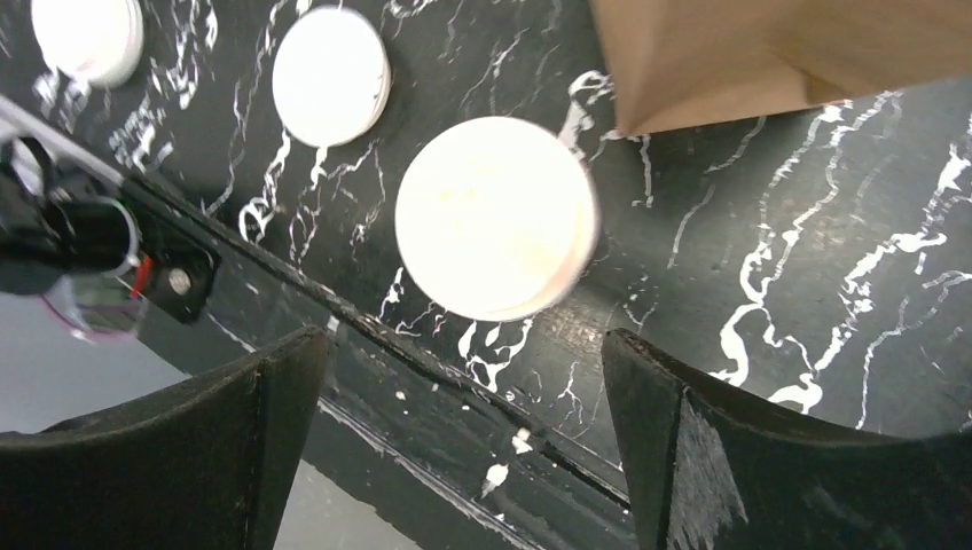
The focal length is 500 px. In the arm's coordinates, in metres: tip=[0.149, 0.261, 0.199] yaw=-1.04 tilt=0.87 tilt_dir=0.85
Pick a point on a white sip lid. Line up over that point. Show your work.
White sip lid: at (498, 220)
Where the gripper would land: (521, 311)
Error right in the picture ~ -0.009 m
Error up in the picture ~ 0.038 m
Picture right, in the arm's axes = (cos(yaw), sin(yaw)) = (cos(-1.04), sin(-1.04)) = (0.506, -0.862)
Picture up, in the arm's axes = (-sin(yaw), cos(yaw)) = (0.862, 0.506)
Move = error right * picture right + error up * picture up = -0.009 * (0.506, -0.862) + 0.038 * (0.862, 0.506) = (0.028, 0.027) m
Goal = tip + move = (0.149, 0.261) + (0.028, 0.027) = (0.177, 0.288) m
Distance to move = sqrt(0.028**2 + 0.027**2) = 0.039 m
Already lined up (within 0.02 m)? 0.039 >= 0.02, so no
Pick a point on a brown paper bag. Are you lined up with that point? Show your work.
Brown paper bag: at (848, 42)
Where the gripper would land: (521, 311)
Error right in the picture ~ 0.121 m
Error up in the picture ~ 0.101 m
Picture right, in the arm's axes = (cos(yaw), sin(yaw)) = (cos(-1.04), sin(-1.04)) = (0.506, -0.862)
Picture up, in the arm's axes = (-sin(yaw), cos(yaw)) = (0.862, 0.506)
Move = error right * picture right + error up * picture up = 0.121 * (0.506, -0.862) + 0.101 * (0.862, 0.506) = (0.148, -0.053) m
Goal = tip + move = (0.149, 0.261) + (0.148, -0.053) = (0.297, 0.208) m
Distance to move = sqrt(0.148**2 + (-0.053)**2) = 0.157 m
Lined up (within 0.02 m)? 0.157 >= 0.02, so no
